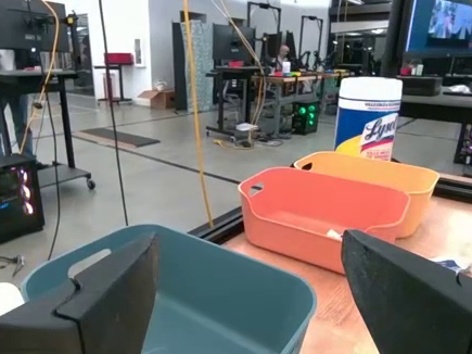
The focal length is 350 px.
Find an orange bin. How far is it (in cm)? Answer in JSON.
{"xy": [301, 204], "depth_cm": 56.2}
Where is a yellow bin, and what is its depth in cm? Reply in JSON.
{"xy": [409, 178], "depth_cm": 58.4}
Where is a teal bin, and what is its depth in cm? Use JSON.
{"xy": [232, 312], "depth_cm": 32.1}
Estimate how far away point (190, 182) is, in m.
2.716
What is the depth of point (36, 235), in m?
1.981
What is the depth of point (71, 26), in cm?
225.4
